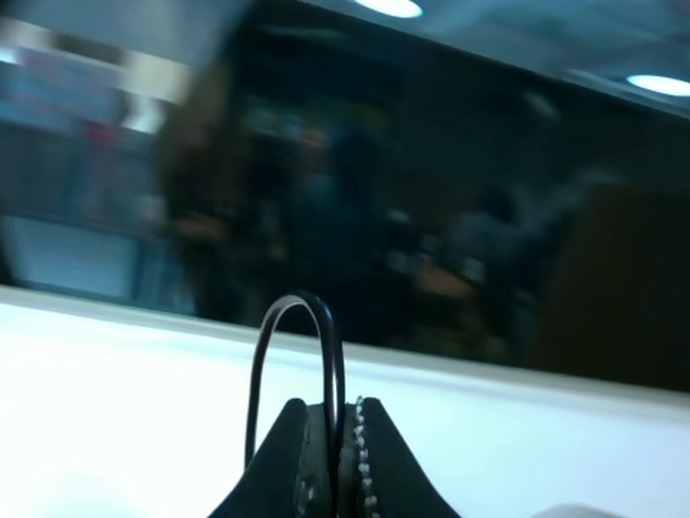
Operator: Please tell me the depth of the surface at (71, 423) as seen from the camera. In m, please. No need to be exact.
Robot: 0.61 m from the camera.
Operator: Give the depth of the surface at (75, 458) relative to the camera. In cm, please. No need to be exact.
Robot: Looks like 62 cm.
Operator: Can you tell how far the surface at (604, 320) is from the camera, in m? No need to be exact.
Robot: Approximately 0.82 m.
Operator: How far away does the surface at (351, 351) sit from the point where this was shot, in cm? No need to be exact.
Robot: Around 68 cm.
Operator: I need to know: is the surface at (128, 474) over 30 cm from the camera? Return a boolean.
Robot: true
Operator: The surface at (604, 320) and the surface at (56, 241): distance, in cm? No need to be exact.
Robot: About 88 cm.
